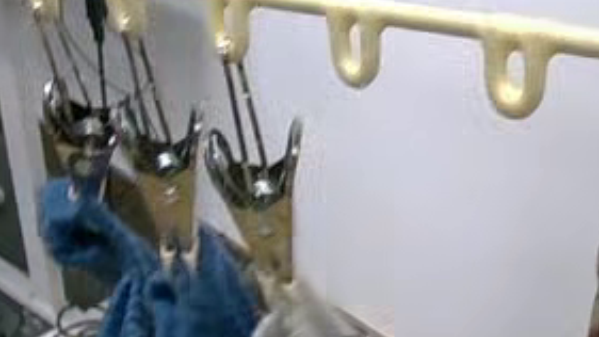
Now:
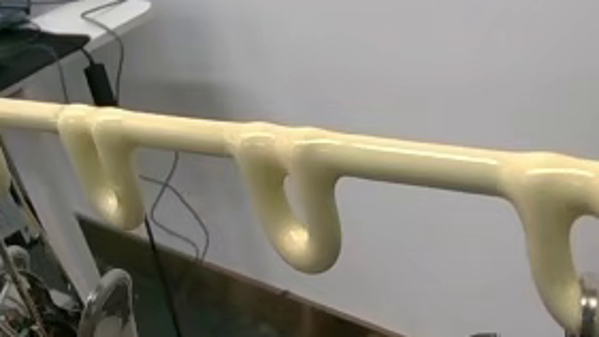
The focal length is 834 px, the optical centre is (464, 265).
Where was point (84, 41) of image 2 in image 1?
out of view
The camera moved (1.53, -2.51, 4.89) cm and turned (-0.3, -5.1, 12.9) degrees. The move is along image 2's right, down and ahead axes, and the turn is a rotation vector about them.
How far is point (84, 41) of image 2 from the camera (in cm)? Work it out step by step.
Same point in image 1: out of view, so can't triangulate
Depth by eye ≈ 98.3 cm
